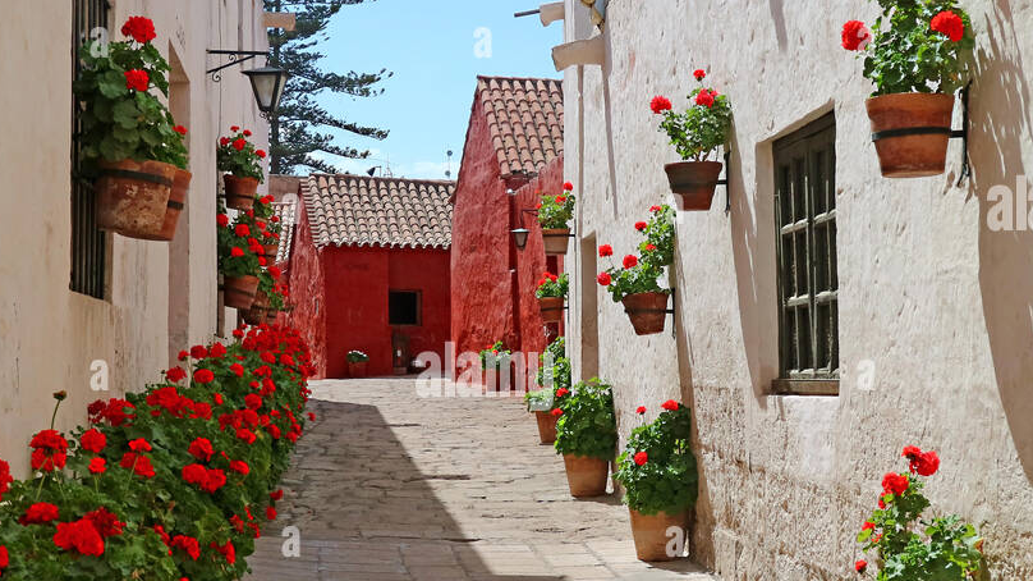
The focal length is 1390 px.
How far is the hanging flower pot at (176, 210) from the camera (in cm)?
581.6
